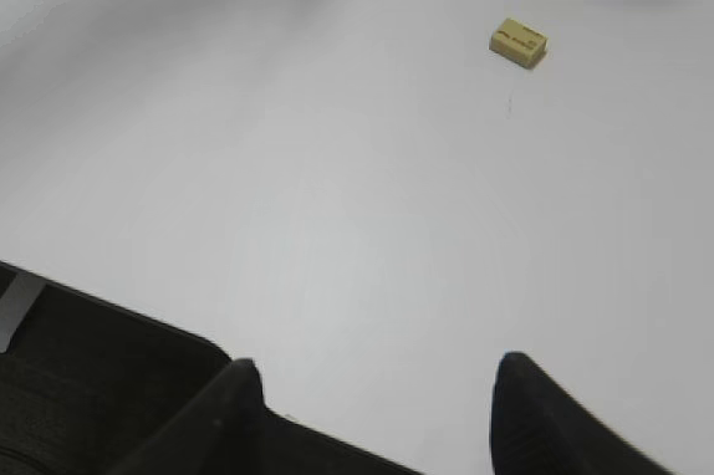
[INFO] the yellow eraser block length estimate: 3.5 cm
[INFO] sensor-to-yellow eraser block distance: 39.7 cm
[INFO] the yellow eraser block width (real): 2.4 cm
